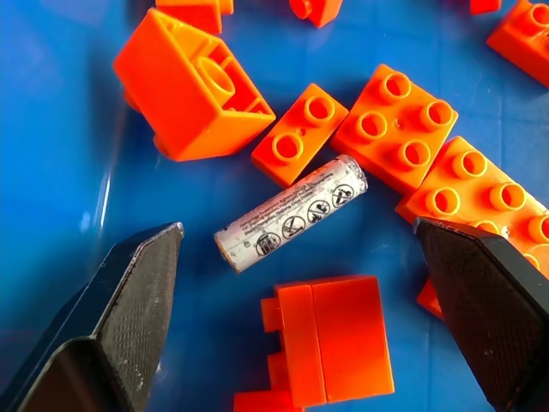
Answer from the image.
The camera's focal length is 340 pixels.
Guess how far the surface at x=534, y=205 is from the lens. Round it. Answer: 0.11 m
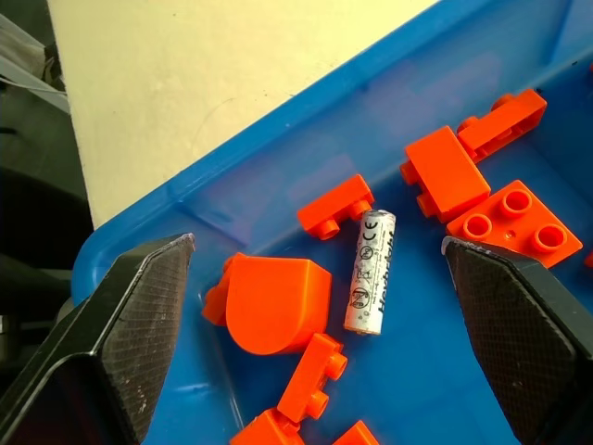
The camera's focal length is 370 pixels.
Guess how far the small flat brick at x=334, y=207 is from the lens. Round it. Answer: 0.15 m
